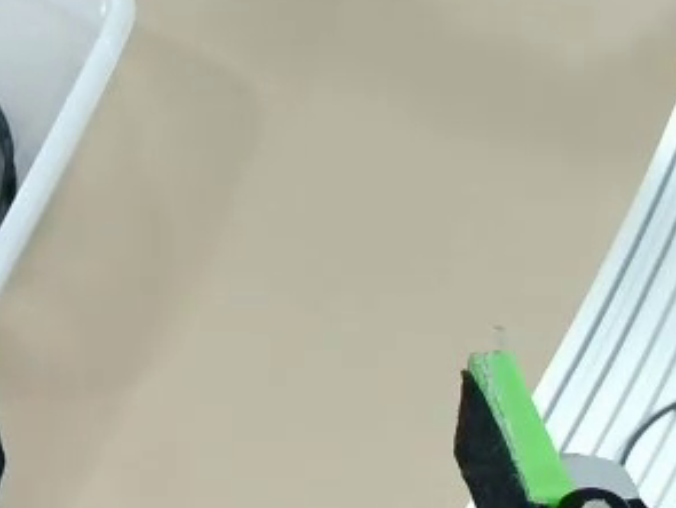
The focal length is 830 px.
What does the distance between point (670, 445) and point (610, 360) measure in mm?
106

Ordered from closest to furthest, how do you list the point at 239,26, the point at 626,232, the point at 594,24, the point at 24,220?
the point at 24,220, the point at 239,26, the point at 594,24, the point at 626,232

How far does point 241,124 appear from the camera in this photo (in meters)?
0.548

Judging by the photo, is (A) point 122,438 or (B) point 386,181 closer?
(A) point 122,438

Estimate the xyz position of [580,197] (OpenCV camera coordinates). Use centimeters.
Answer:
(17.4, -3.7, 58.0)

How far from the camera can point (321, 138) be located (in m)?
0.555

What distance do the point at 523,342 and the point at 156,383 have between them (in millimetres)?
247

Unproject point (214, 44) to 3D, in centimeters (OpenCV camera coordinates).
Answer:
(-8.3, -14.3, 55.0)

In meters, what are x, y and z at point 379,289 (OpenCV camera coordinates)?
(0.028, 0.024, 0.552)

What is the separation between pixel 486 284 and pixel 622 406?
10.15 inches

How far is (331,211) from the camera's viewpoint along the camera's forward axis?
0.551 meters

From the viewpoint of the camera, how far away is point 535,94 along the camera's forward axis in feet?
1.908

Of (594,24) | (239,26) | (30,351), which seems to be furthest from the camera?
(594,24)

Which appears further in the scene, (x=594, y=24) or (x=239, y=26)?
(x=594, y=24)

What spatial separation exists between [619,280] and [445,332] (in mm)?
260

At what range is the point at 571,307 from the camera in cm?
57.1

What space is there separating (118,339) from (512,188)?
0.285 meters

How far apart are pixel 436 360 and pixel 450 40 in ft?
0.733

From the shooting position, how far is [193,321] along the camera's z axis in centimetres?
53.2

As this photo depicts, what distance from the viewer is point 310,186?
55.1 centimetres

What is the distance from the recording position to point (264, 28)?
55.6 cm

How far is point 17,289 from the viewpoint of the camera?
1.692ft

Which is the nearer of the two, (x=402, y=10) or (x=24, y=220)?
(x=24, y=220)
